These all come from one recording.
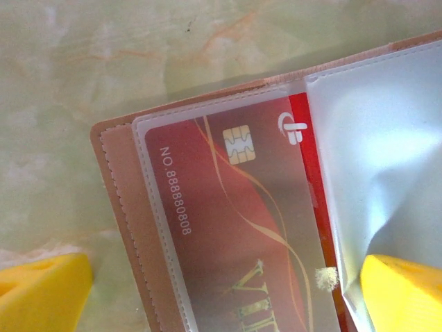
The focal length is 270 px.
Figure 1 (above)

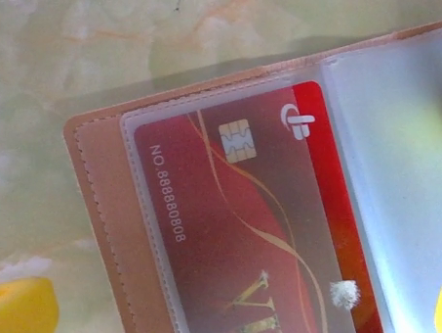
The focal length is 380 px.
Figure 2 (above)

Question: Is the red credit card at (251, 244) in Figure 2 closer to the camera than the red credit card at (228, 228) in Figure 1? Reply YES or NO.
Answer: NO

